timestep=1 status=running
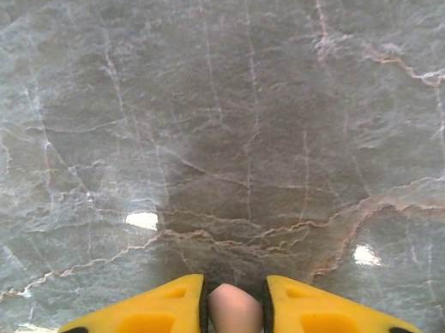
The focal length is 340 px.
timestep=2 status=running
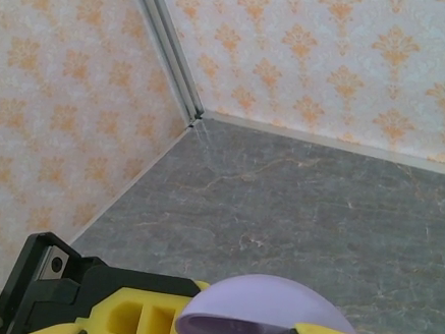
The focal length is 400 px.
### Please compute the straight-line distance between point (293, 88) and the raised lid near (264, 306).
63.8 centimeters

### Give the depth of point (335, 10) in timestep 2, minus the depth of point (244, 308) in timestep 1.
47.4 centimeters

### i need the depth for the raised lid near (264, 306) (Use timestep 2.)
9.4 centimeters

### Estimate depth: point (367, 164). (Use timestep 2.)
62.4 centimeters

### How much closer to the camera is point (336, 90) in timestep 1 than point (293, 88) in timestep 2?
62.3 centimeters

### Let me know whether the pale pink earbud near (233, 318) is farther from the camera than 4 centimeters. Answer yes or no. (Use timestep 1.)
Yes

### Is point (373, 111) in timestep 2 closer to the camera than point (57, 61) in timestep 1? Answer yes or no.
No

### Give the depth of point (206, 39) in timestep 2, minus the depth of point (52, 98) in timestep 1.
67.0 centimeters

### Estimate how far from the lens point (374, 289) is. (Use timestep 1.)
8.8 centimeters

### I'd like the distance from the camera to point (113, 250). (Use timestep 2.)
63.2 centimeters

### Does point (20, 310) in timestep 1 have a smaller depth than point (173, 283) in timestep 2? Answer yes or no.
Yes

